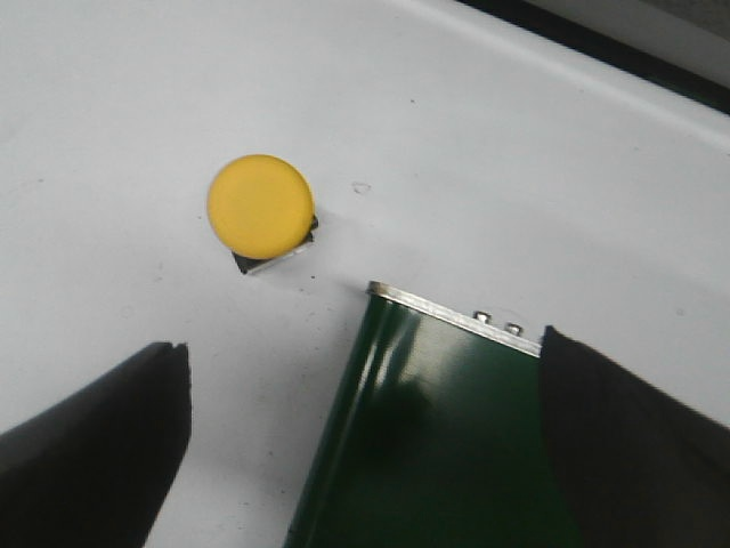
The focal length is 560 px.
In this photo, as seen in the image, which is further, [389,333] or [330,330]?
[330,330]

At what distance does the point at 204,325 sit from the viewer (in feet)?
0.876

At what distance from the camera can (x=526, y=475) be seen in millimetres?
209

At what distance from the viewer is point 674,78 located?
31.6 cm

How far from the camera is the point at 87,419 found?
0.078 m

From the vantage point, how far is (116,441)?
0.270 ft

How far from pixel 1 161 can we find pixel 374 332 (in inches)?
7.69

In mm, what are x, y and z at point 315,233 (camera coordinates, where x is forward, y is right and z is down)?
(281, -25, -8)

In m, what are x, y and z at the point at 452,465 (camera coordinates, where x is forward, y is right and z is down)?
(0.206, 0.032, 0.079)

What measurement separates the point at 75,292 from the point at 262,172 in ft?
0.396

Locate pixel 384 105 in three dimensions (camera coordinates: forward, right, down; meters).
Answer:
(0.295, 0.010, -0.075)

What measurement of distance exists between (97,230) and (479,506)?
0.206 meters

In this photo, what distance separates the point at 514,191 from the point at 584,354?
209mm

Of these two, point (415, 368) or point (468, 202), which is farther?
point (468, 202)

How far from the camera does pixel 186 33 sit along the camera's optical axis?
0.286m

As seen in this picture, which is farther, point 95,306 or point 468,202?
point 468,202

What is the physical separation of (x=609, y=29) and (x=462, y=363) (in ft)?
0.666

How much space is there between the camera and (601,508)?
8.7 cm

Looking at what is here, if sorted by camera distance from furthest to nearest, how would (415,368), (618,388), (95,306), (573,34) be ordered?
(573,34) → (95,306) → (415,368) → (618,388)

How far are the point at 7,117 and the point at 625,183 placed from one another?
0.315 metres

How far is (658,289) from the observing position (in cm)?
30.2

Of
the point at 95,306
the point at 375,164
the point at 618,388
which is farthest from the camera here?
the point at 375,164

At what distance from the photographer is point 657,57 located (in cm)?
30.9
